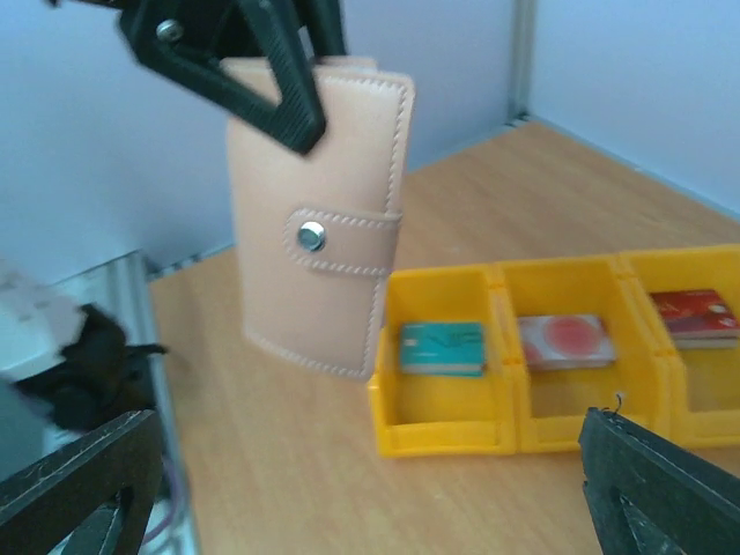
Which direction, left or right, would you tug the yellow tray at (682, 393) to get it farther from the middle of the image? Return JSON. Answer: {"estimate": "right"}
To push the yellow tray at (682, 393) off the nearer of the photo's left and right edges, which side of it do I poke, right or left? Return JSON. Answer: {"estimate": "left"}
